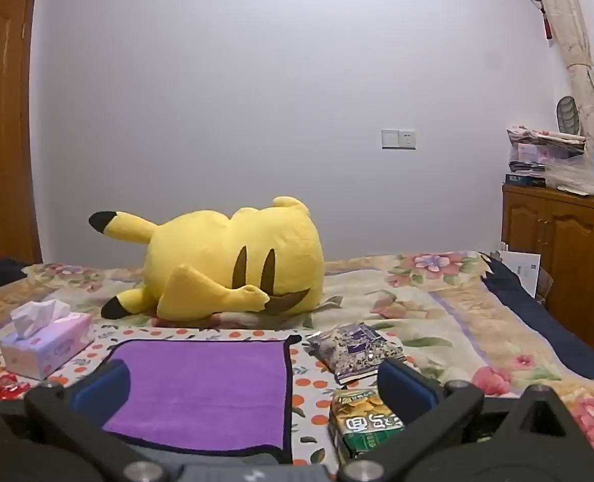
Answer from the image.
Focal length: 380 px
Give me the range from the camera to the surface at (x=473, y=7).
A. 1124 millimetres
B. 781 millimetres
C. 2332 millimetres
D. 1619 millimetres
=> D
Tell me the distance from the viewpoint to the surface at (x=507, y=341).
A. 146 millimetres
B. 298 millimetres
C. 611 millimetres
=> C
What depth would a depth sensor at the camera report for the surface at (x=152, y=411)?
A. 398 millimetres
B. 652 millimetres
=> A
